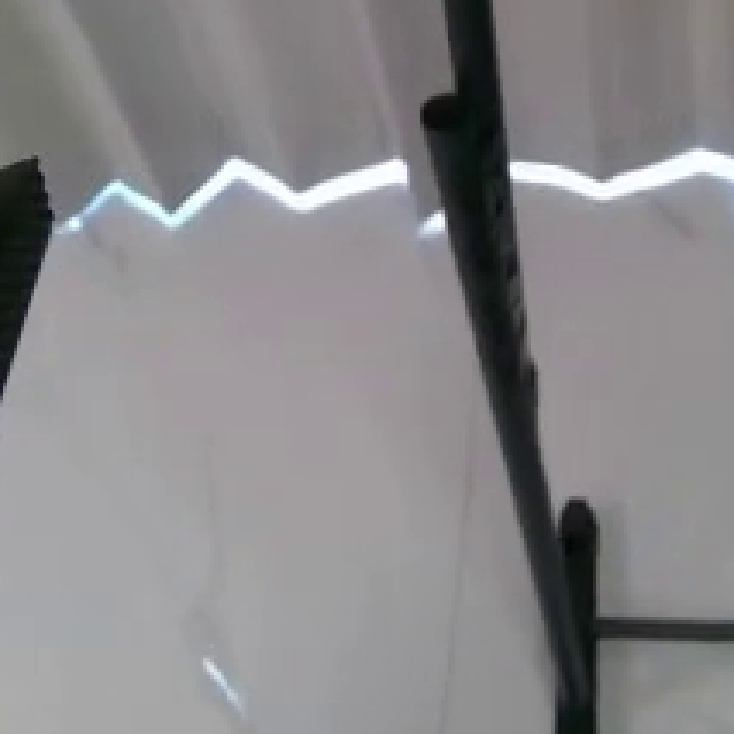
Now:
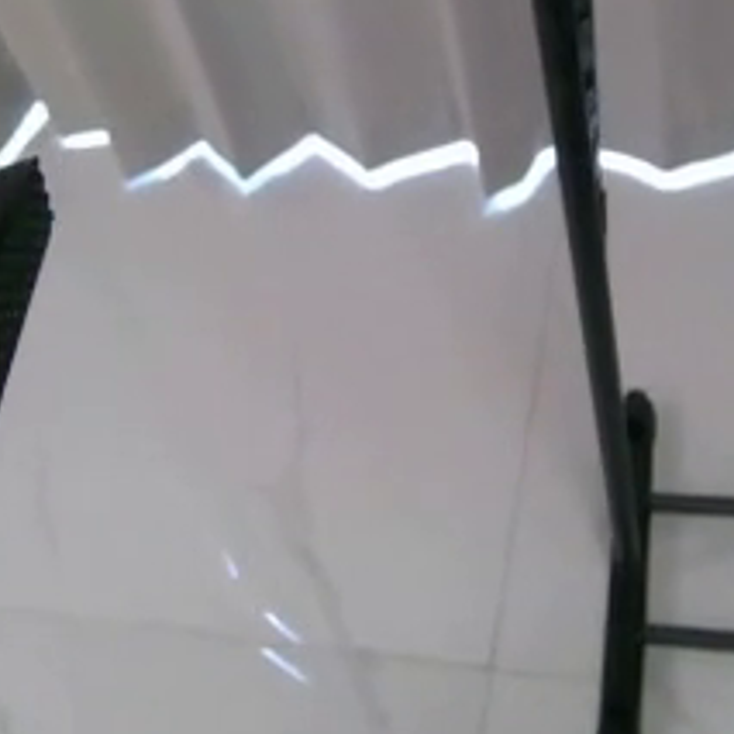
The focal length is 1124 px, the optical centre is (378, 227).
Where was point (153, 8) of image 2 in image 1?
[46, 56]
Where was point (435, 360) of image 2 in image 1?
[368, 434]
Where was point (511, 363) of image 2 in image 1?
[449, 435]
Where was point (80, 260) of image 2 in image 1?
out of view
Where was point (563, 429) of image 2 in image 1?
[506, 509]
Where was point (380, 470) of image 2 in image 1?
[314, 564]
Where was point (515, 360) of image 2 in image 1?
[452, 431]
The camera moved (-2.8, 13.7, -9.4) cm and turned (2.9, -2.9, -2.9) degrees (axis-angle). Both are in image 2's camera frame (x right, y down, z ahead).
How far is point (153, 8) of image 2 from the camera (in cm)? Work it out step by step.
Same point in image 1: (46, 56)
Lens distortion: small
Corrected for the turn = (46, 56) rotated by (-2.9, 2.9, 2.9) degrees = (116, 101)
Shift in y = 101 - 8 = 93 px
Pixels from centre = 101 - 227 = -126 px
Depth = (focal length * move down - pixels from centre * move ahead) / shift = (1124 * 13.7 - (-126) * (-9.4)) / 93 = (15398.8 - 1184.4) / 93 = 14214.4 / 93 = 152.8 cm
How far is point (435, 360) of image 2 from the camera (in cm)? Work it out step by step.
Same point in image 1: (368, 434)
Lens distortion: small
Corrected for the turn = (368, 434) rotated by (-2.9, 2.9, 2.9) degrees = (413, 494)
Shift in y = 494 - 360 = 134 px
Pixels from centre = 494 - 227 = 267 px
Depth = (focal length * move down - pixels from centre * move ahead) / shift = (1124 * 13.7 - 267 * (-9.4)) / 134 = (15398.8 - (-2509.8)) / 134 = 17908.6 / 134 = 133.6 cm
